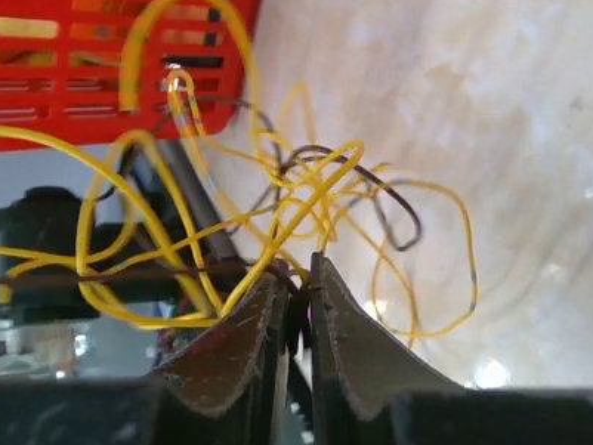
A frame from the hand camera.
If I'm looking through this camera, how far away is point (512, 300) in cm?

19.6 centimetres

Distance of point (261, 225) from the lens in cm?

36.3 centimetres

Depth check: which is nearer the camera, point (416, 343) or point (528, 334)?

point (528, 334)

